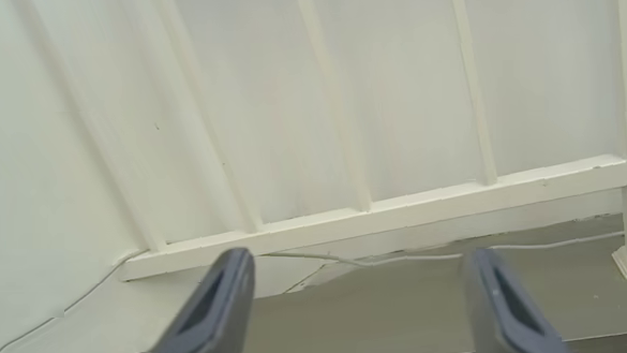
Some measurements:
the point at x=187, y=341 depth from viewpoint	8.3 cm.
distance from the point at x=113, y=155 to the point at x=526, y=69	72.5 cm.
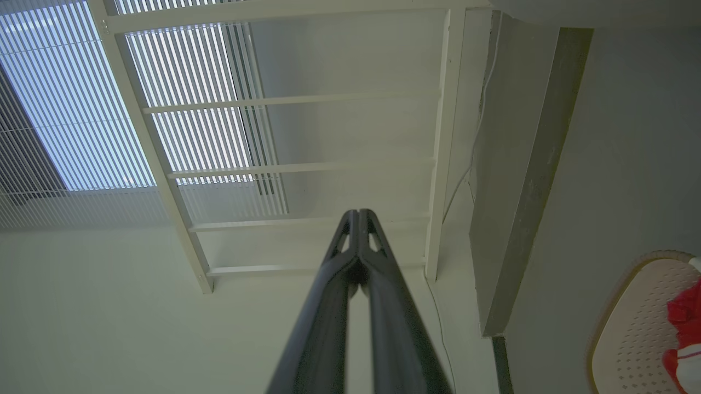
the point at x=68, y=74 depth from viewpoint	92.4 cm.
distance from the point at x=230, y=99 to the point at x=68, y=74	67.2 cm.
